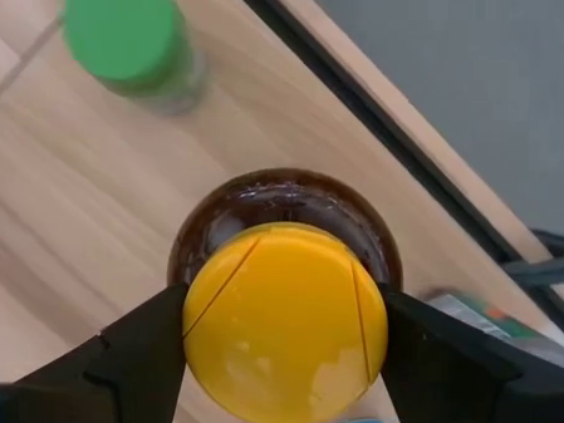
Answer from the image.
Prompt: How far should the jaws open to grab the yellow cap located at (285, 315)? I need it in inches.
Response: around 1.8 inches

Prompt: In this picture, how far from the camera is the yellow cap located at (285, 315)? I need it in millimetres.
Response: around 89 millimetres

